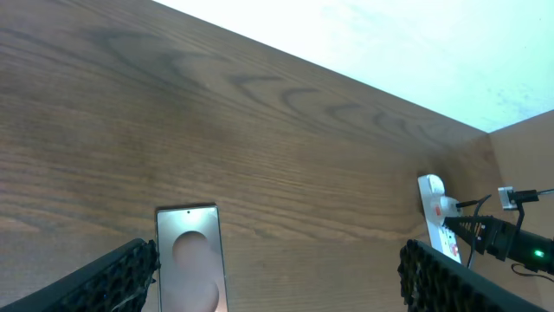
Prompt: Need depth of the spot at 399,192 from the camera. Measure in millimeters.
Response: It's roughly 593 mm from the lens.

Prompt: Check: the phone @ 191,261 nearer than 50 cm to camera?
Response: yep

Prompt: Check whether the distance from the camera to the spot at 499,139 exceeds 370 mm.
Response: yep

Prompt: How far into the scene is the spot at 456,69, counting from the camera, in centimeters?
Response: I'd estimate 62.1 cm.

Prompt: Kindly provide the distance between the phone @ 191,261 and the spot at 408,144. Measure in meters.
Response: It comes to 0.548 m.

